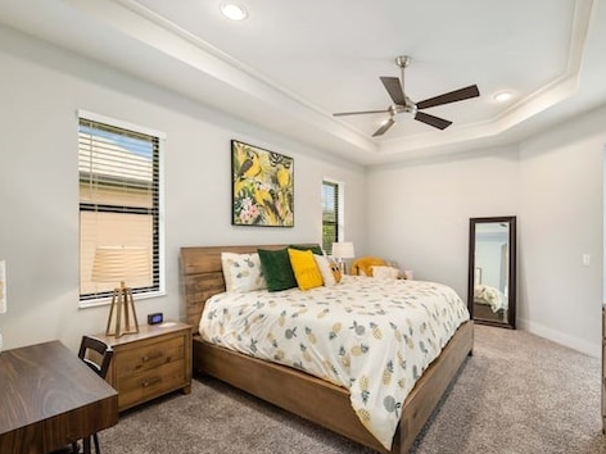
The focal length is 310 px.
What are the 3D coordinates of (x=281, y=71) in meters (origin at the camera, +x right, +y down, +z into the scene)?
(-0.17, -1.51, 3.20)

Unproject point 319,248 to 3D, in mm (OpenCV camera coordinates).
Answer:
(258, 304, 4307)

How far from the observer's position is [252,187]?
3.89 m

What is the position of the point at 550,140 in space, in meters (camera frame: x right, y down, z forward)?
(3.18, -1.11, 3.68)

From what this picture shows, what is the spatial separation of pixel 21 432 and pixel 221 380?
1.92 metres

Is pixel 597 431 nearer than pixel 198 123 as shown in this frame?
Yes

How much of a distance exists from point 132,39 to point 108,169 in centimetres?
103

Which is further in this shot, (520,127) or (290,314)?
(520,127)

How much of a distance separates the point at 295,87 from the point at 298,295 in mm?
2226

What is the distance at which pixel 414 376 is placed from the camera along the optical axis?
184 centimetres

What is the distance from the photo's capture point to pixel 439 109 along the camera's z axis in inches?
151

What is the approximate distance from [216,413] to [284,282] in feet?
4.12

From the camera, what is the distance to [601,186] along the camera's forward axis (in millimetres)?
2976

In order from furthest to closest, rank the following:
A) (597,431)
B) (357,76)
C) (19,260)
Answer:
(357,76) → (19,260) → (597,431)

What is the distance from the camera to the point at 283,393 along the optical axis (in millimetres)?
2188

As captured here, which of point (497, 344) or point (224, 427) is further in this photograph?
point (497, 344)

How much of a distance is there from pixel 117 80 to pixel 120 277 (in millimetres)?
1713

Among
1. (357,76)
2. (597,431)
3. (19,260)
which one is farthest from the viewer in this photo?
(357,76)

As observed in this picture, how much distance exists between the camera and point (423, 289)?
2.94m

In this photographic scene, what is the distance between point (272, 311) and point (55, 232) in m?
1.69

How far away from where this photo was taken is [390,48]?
2677 mm

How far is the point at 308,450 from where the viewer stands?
73.7 inches

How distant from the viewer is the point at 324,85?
341 centimetres
